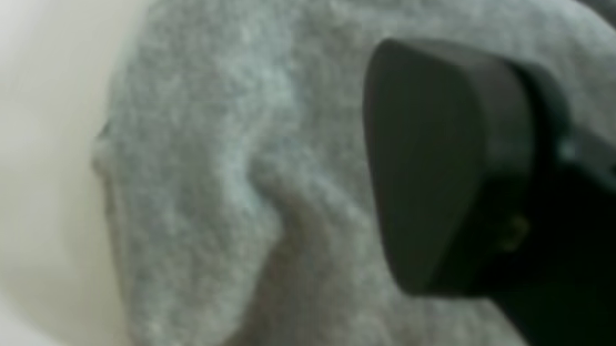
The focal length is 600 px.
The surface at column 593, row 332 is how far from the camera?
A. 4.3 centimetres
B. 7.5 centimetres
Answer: B
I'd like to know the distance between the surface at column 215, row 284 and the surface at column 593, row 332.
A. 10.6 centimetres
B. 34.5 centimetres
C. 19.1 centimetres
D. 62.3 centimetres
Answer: A
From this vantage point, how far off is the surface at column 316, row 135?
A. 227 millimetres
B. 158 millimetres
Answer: B
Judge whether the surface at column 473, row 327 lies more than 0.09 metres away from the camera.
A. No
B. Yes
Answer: B
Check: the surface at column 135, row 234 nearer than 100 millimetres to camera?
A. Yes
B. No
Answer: B
